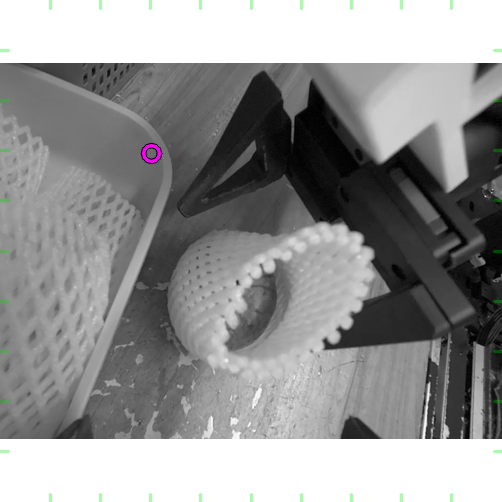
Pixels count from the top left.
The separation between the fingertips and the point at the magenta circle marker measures sixteen centimetres.
